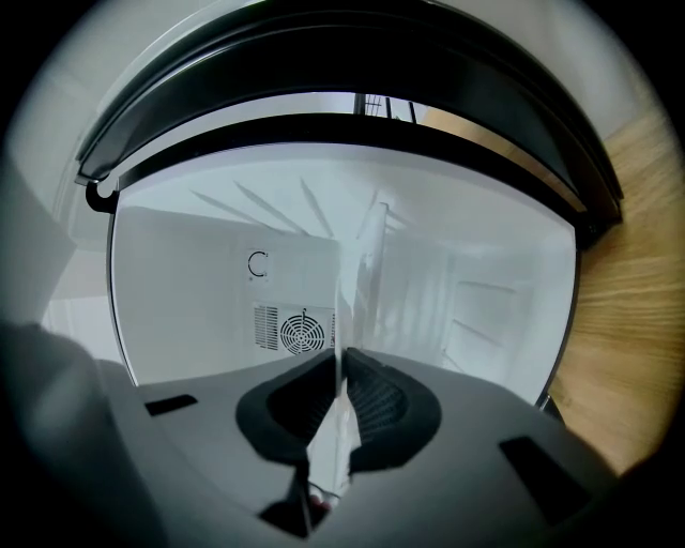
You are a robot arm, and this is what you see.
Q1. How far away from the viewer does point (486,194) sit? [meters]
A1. about 0.065 meters

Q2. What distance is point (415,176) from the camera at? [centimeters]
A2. about 6.7 centimeters

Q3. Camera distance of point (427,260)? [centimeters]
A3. about 24.4 centimeters

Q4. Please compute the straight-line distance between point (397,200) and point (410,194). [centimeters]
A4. about 1.1 centimeters

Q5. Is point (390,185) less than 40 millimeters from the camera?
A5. no

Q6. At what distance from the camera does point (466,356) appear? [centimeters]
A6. about 18.7 centimeters

